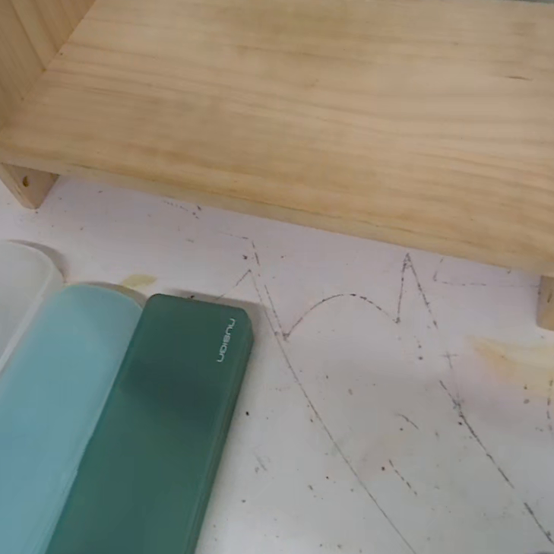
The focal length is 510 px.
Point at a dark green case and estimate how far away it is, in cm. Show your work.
Pixel: (120, 553)
Endpoints: (72, 488), (201, 524)
Size in the image = √((201 − 72)² + (524 − 488)²) = 134 px
True size ≈ 7.3 cm
Distance from the camera = focal length × true size ÷ size in the image = 510 × 7.3 ÷ 134 = 27.8 cm
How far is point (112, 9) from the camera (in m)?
0.413
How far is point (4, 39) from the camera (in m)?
0.346
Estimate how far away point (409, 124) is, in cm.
31.5
